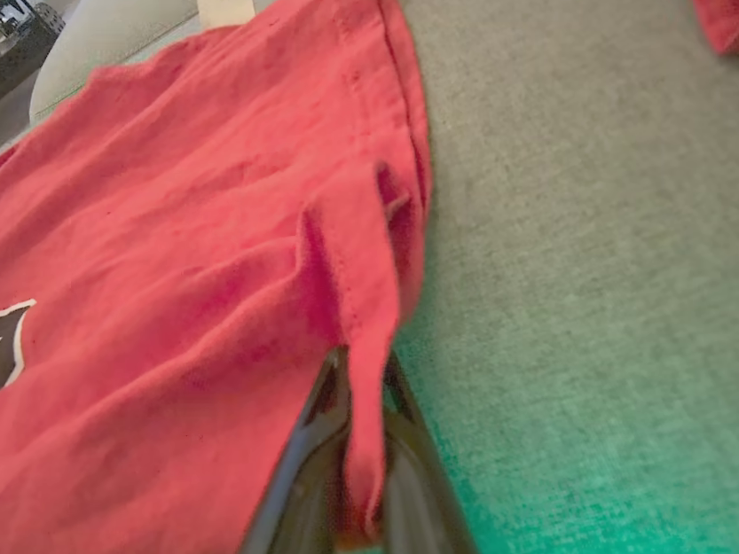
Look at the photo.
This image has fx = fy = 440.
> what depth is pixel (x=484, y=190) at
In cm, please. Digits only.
11.9
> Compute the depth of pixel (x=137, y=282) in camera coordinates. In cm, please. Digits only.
14.5
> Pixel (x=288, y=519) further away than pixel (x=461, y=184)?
No.
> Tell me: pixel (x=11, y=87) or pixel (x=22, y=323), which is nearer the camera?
pixel (x=22, y=323)
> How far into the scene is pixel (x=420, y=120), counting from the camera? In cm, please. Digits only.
13.9
